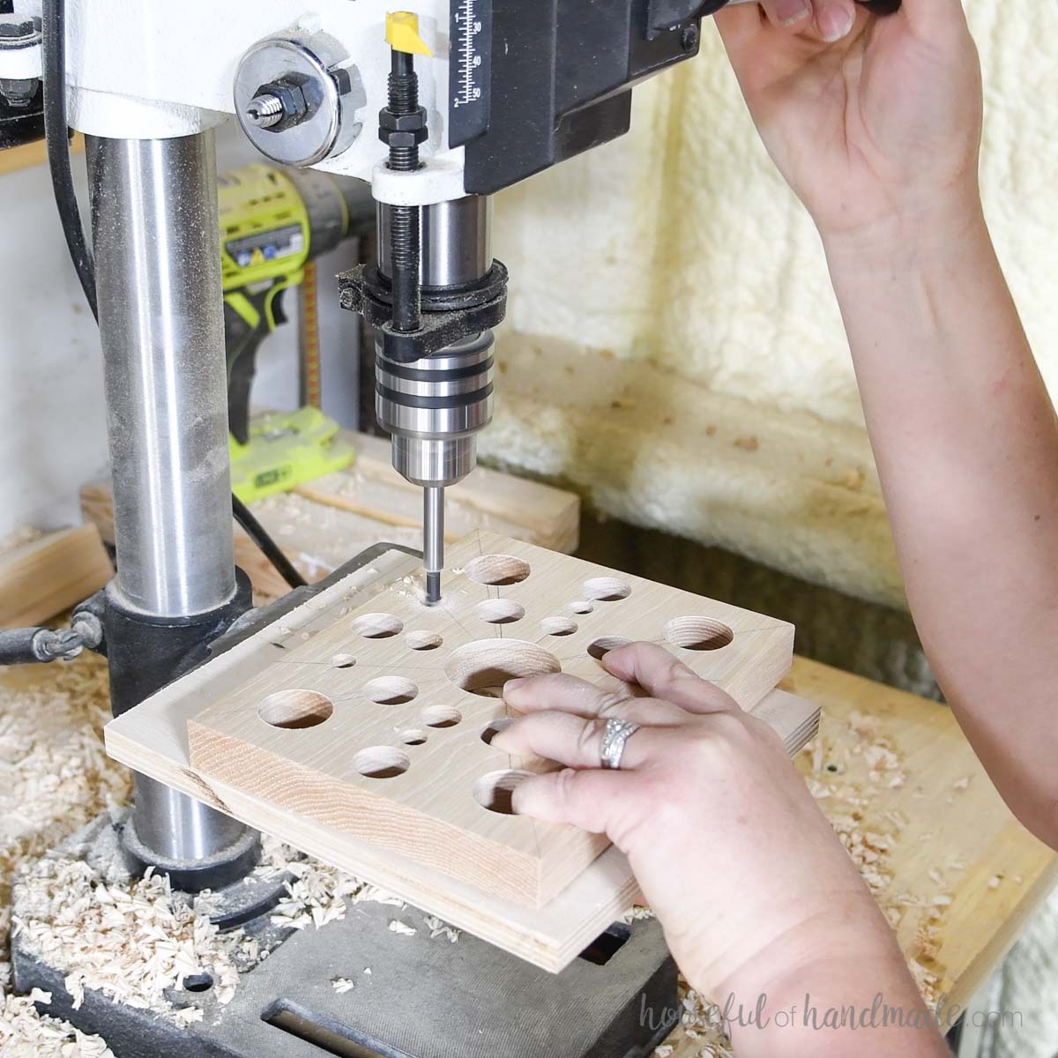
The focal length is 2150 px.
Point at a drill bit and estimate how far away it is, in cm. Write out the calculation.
Position in the image: (433, 540)
Edge pixels: (433, 487), (433, 604)
Span in pixels = 604 - 487 = 117 px
Real span ~ 5.5 cm
Distance = focal length * real span / span in pixels = 2150 * 5.5 / 117 = 101.1 cm
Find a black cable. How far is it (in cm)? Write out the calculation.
Position in the image: (266, 544)
Edge pixels: (232, 493), (301, 587)
Span in pixels = sqrt((301 - 232)**2 + (587 - 493)**2) = 117 px
Real span ~ 6.4 cm
Distance = focal length * real span / span in pixels = 2150 * 6.4 / 117 = 117.6 cm
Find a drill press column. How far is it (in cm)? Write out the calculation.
Position in the image: (166, 459)
Edge pixels: (150, 142), (187, 888)
Span in pixels = sqrt((187 - 150)**2 + (888 - 142)**2) = 747 px
Real span ~ 35.3 cm
Distance = focal length * real span / span in pixels = 2150 * 35.3 / 747 = 101.6 cm
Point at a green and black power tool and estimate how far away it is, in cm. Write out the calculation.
Position in the image: (255, 308)
Edge pixels: (271, 492), (284, 171)
Span in pixels = sqrt((284 - 271)**2 + (492 - 171)**2) = 321 px
Real span ~ 22.5 cm
Distance = focal length * real span / span in pixels = 2150 * 22.5 / 321 = 150.7 cm
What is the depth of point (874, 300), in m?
1.094
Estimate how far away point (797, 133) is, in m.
1.091
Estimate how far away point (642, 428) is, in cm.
160.8
